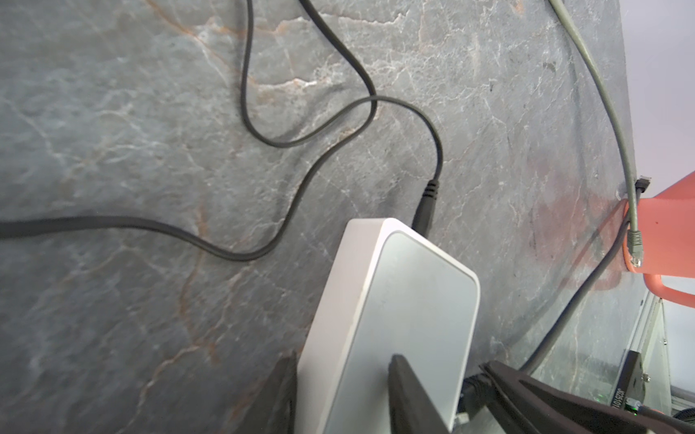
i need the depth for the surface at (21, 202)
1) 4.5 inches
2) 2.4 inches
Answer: 2
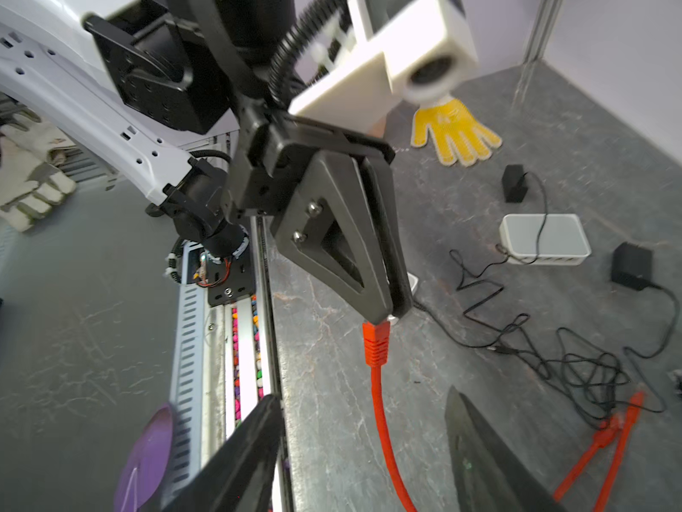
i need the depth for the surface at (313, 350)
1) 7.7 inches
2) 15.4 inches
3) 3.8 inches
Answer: 2
